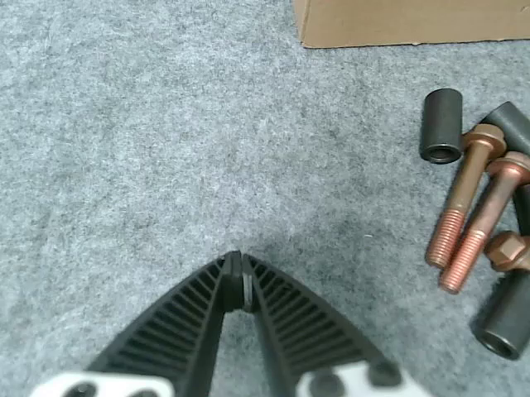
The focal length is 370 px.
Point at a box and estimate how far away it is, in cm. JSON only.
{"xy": [328, 24], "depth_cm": 18.7}
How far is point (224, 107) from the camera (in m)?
0.20
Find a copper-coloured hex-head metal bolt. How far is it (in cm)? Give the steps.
Location: (484, 144)
Edges: (425, 259), (492, 126)
Span in pixels = √((492 - 425)² + (259 - 126)²) = 149 px
True span ≈ 7.3 cm
Depth = focal length · true span / span in pixels = 370 · 7.3 / 149 = 18.1 cm
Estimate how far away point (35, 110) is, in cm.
18.8
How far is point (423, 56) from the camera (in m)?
0.22
